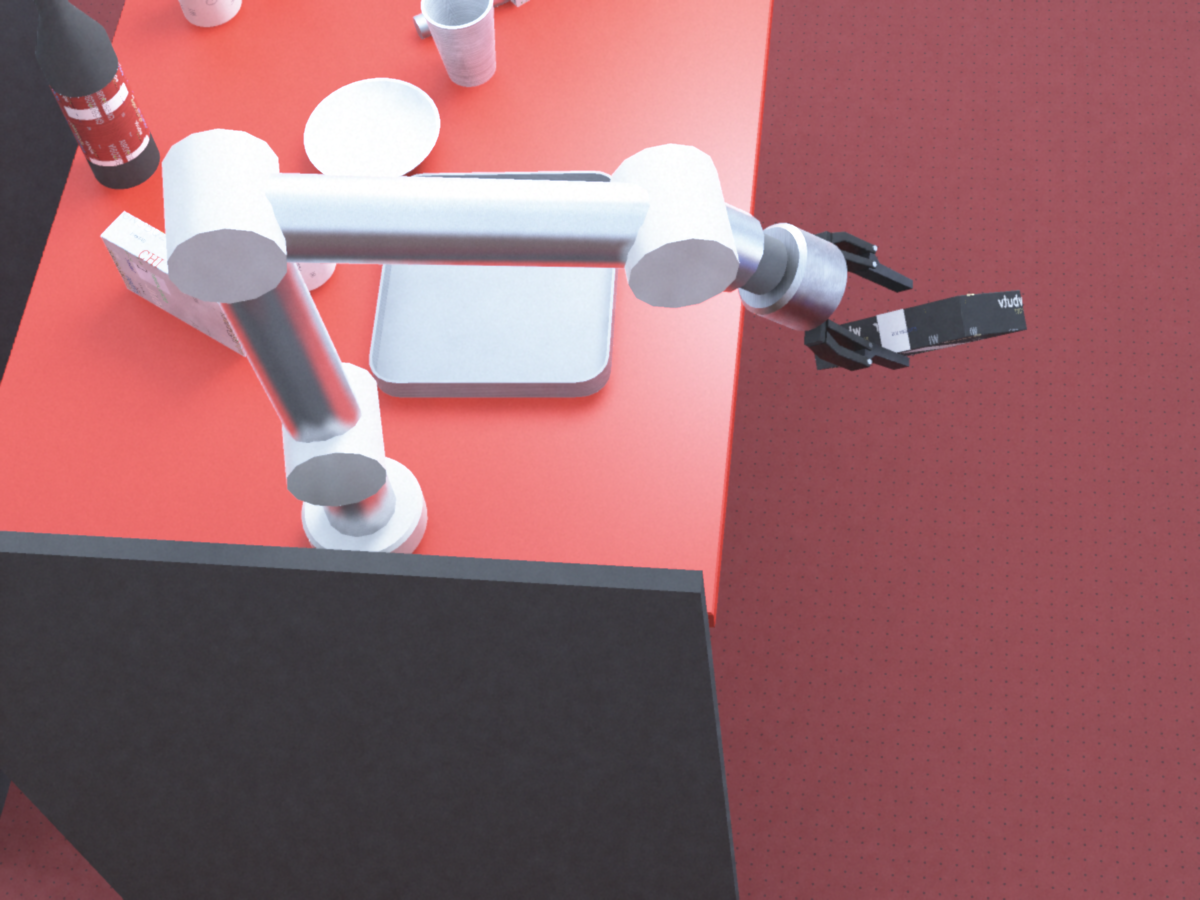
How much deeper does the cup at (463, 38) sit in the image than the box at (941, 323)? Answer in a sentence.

Depth difference is 1.3 feet.

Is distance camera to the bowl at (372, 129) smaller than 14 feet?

yep

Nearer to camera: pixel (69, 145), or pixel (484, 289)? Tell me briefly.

Pixel (484, 289), I think.

